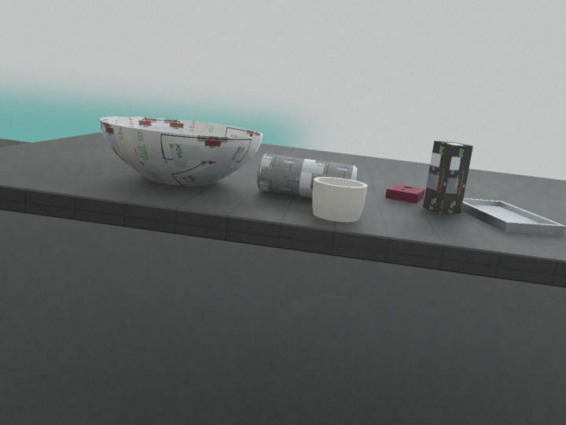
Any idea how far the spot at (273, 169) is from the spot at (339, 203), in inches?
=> 5.7
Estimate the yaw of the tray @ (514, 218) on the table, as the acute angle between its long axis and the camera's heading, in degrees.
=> 12
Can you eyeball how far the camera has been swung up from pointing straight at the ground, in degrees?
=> 77
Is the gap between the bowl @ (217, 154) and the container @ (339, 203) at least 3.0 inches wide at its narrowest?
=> Yes.
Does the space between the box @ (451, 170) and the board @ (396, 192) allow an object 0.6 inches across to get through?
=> Yes.
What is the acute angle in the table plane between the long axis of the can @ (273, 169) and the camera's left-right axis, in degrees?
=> 11
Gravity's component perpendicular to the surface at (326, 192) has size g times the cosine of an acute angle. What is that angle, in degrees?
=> 88
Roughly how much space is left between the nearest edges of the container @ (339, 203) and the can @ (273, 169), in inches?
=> 1.4
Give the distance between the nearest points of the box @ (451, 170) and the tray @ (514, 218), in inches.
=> 0.4
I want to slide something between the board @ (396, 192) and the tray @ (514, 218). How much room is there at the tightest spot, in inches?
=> 1.7
